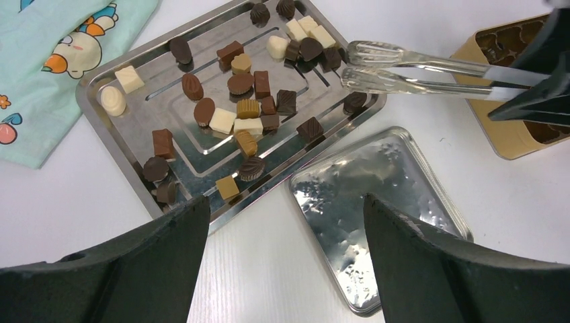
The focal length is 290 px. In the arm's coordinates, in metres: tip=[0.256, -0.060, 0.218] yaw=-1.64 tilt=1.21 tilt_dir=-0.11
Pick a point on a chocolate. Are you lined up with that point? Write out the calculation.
Chocolate: pixel (309, 130)
Spot straight below the gripper: (270, 233)
Offset right in the image ~ 0.048 m
Offset up in the image ~ 0.127 m
Image right, in the arm's axes = (cos(yaw), sin(yaw)) = (cos(-1.64), sin(-1.64)) = (-0.069, -0.998)
Image up, in the arm's axes = (-sin(yaw), cos(yaw)) = (0.998, -0.069)
Move = offset right * image right + offset up * image up = 0.048 * (-0.069, -0.998) + 0.127 * (0.998, -0.069) = (0.123, -0.057) m
Goal = tip + move = (0.256, -0.060) + (0.123, -0.057) = (0.379, -0.117) m
Length of the move = sqrt(0.123**2 + (-0.057)**2) = 0.136 m
Lined up (within 0.02 m)? 0.136 >= 0.02, so no
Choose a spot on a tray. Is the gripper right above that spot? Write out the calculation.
Tray: pixel (208, 159)
Spot straight below the gripper: (270, 233)
Offset right in the image ~ -0.077 m
Offset up in the image ~ 0.088 m
Image right, in the arm's axes = (cos(yaw), sin(yaw)) = (cos(-1.64), sin(-1.64)) = (-0.069, -0.998)
Image up, in the arm's axes = (-sin(yaw), cos(yaw)) = (0.998, -0.069)
Move = offset right * image right + offset up * image up = -0.077 * (-0.069, -0.998) + 0.088 * (0.998, -0.069) = (0.093, 0.071) m
Goal = tip + move = (0.256, -0.060) + (0.093, 0.071) = (0.349, 0.011) m
Length of the move = sqrt(0.093**2 + 0.071**2) = 0.117 m
Lined up (within 0.02 m)? 0.117 >= 0.02, so no
